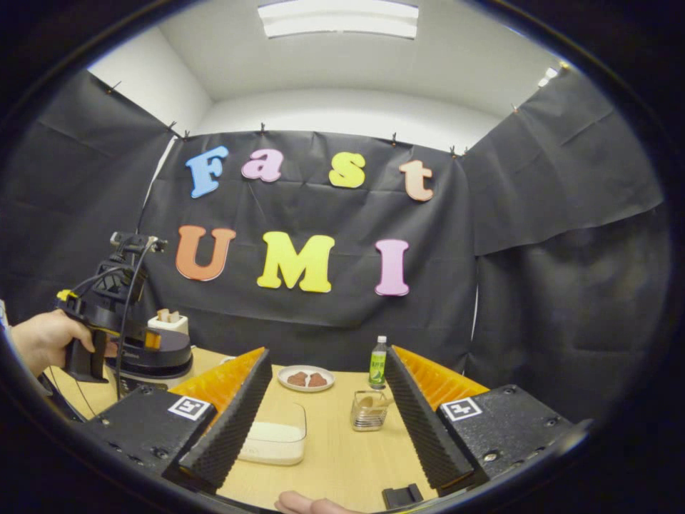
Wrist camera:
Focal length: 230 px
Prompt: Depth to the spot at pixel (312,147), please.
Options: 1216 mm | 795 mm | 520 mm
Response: 1216 mm

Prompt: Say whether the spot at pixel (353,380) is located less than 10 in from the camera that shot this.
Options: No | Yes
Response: No

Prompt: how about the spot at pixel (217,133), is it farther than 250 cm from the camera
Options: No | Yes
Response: No

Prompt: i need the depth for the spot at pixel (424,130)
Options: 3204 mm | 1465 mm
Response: 1465 mm

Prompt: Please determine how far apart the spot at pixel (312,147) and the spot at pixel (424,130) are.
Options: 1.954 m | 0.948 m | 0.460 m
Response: 0.948 m

